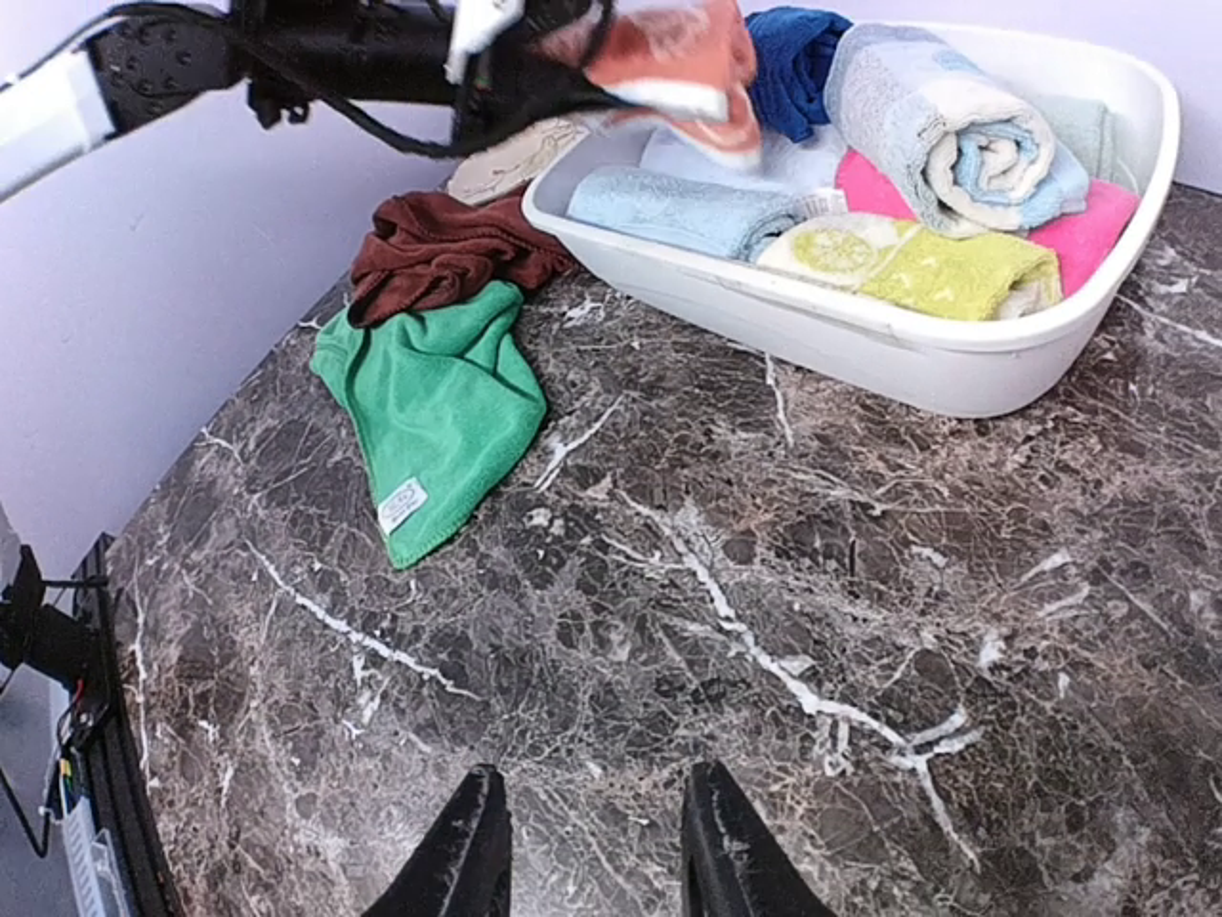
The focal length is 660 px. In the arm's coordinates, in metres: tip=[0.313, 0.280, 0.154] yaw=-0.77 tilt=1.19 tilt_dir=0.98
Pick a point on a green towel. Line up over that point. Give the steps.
Green towel: at (440, 392)
Spot straight below the gripper: (768, 855)
Gap right in the picture ~ -0.163 m
Gap up in the picture ~ 0.275 m
Picture right, in the arm's axes = (cos(yaw), sin(yaw)) = (cos(-0.77), sin(-0.77)) = (0.718, -0.696)
Picture up, in the arm's axes = (-sin(yaw), cos(yaw)) = (0.696, 0.718)
Move = gap right * picture right + gap up * picture up = -0.163 * (0.718, -0.696) + 0.275 * (0.696, 0.718) = (0.074, 0.311) m
Target = tip + move = (0.313, 0.280) + (0.074, 0.311) = (0.387, 0.591) m
Length of the move = sqrt(0.074**2 + 0.311**2) = 0.320 m
Lined up to begin with (within 0.02 m)? 0.320 >= 0.02, so no
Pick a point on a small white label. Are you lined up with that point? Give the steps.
Small white label: at (409, 497)
Spot straight below the gripper: (768, 855)
Gap right in the picture ~ -0.188 m
Gap up in the picture ~ 0.212 m
Picture right, in the arm's axes = (cos(yaw), sin(yaw)) = (cos(-0.77), sin(-0.77)) = (0.718, -0.696)
Picture up, in the arm's axes = (-sin(yaw), cos(yaw)) = (0.696, 0.718)
Move = gap right * picture right + gap up * picture up = -0.188 * (0.718, -0.696) + 0.212 * (0.696, 0.718) = (0.013, 0.283) m
Target = tip + move = (0.313, 0.280) + (0.013, 0.283) = (0.326, 0.563) m
Length of the move = sqrt(0.013**2 + 0.283**2) = 0.283 m
Lined up (within 0.02 m)? 0.283 >= 0.02, so no
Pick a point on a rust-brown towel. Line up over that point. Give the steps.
Rust-brown towel: at (434, 249)
Spot straight below the gripper: (768, 855)
Gap right in the picture ~ -0.158 m
Gap up in the picture ~ 0.377 m
Picture right, in the arm's axes = (cos(yaw), sin(yaw)) = (cos(-0.77), sin(-0.77)) = (0.718, -0.696)
Picture up, in the arm's axes = (-sin(yaw), cos(yaw)) = (0.696, 0.718)
Move = gap right * picture right + gap up * picture up = -0.158 * (0.718, -0.696) + 0.377 * (0.696, 0.718) = (0.149, 0.381) m
Target = tip + move = (0.313, 0.280) + (0.149, 0.381) = (0.462, 0.661) m
Length of the move = sqrt(0.149**2 + 0.381**2) = 0.409 m
Lined up to begin with (within 0.02 m)? 0.409 >= 0.02, so no
